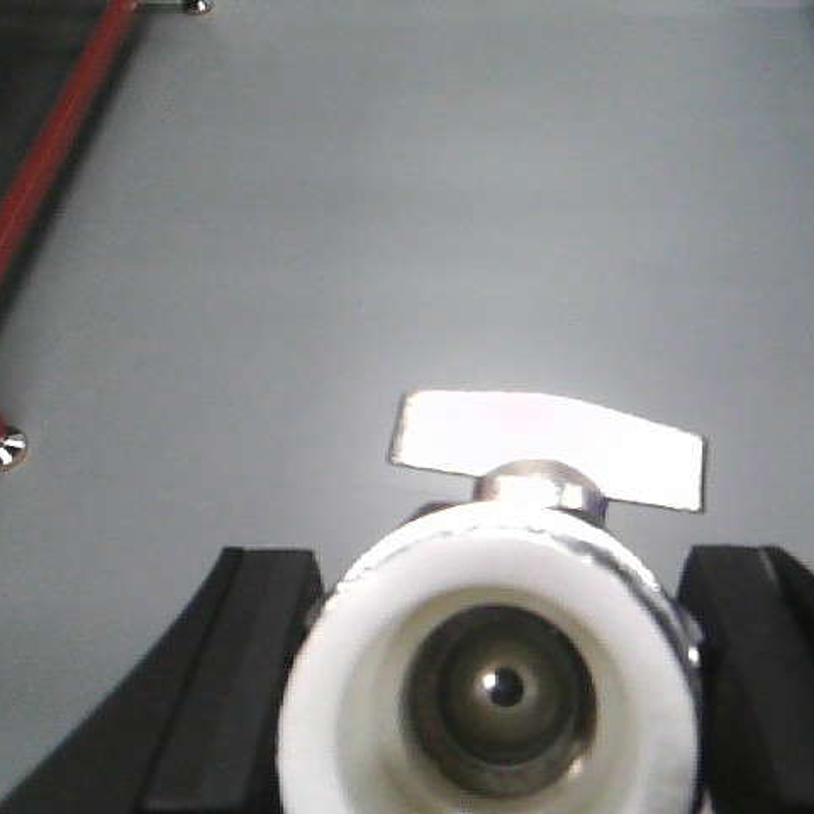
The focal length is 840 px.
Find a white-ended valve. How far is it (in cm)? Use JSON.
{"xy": [497, 662], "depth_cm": 11.2}
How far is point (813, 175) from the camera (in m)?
1.730
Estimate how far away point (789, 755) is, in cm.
8.3
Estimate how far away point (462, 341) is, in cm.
145.6
